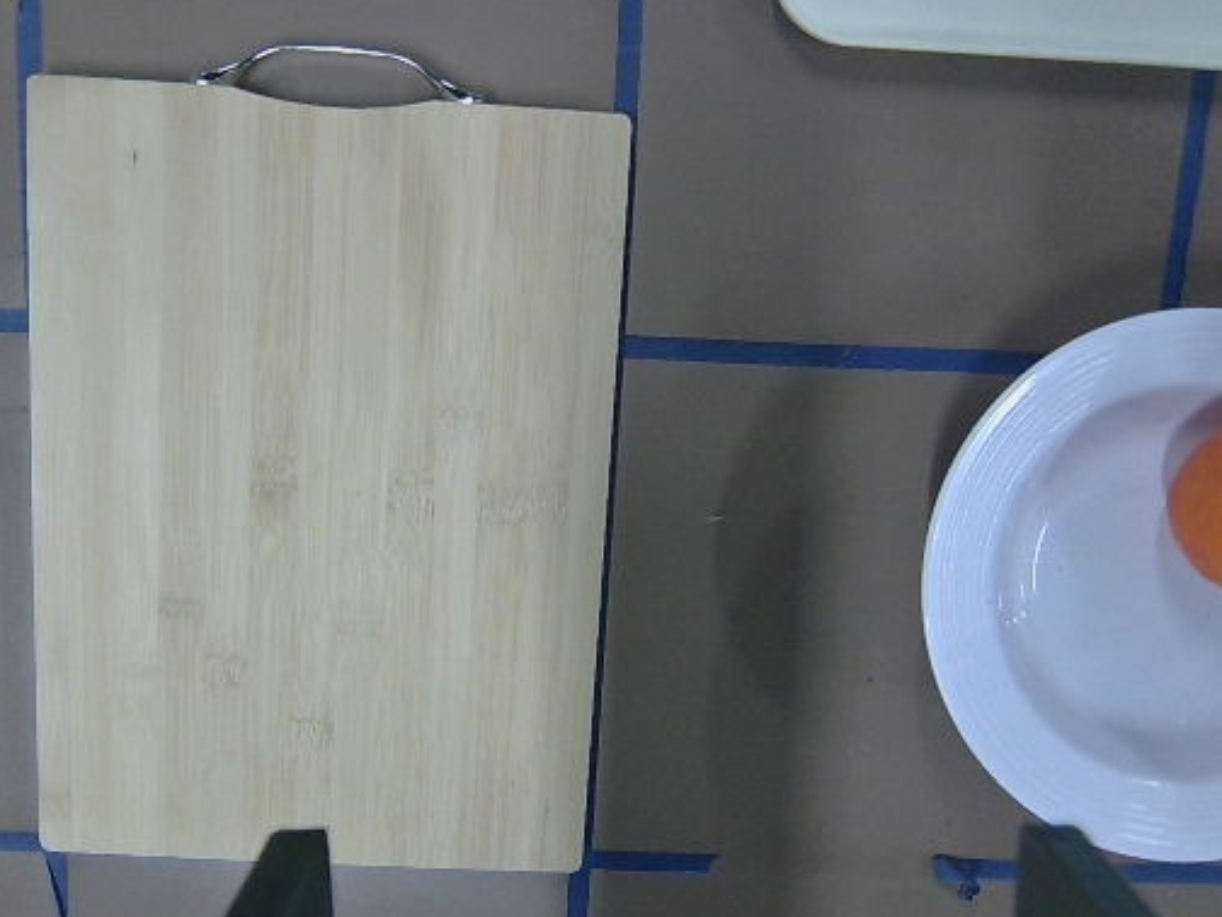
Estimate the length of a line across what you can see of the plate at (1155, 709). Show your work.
Actual size ≈ 23.8 cm
Edge pixels: (1133, 319), (1133, 855)
Size in pixels = 855 − 319 = 536 px
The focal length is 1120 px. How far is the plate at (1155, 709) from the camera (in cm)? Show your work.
Depth = focal length × actual size / size in pixels = 1120 × 23.8 / 536 = 49.7 cm
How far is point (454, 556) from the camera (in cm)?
48.3
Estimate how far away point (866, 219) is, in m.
0.476
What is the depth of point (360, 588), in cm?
48.4
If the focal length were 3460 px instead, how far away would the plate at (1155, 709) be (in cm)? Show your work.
Depth = focal length × actual size / size in pixels = 3460 × 23.8 / 536 = 153.6 cm
